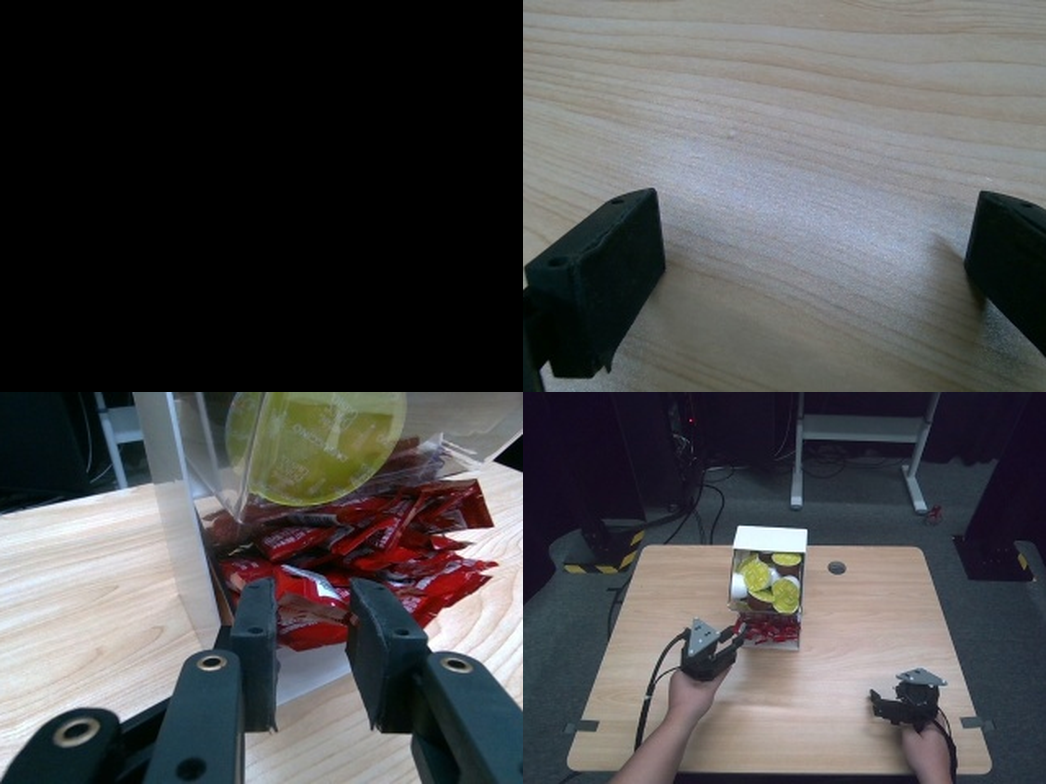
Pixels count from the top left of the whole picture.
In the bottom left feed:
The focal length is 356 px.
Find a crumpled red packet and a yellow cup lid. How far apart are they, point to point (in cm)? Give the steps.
Crumpled red packet: at (308, 615), depth ≈ 11.2 cm
Yellow cup lid: at (316, 442), depth ≈ 10.6 cm
Difference in the image plane ≈ 5.2 cm
Depth difference = 11.2 - 10.6 = 0.6 cm
Distance = sqrt(difference in the image plane^2 + depth difference^2) = sqrt(5.2^2 + 0.6^2) = 5.2 cm
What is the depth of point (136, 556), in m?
0.322
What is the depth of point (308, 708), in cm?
21.3
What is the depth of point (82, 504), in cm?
38.8
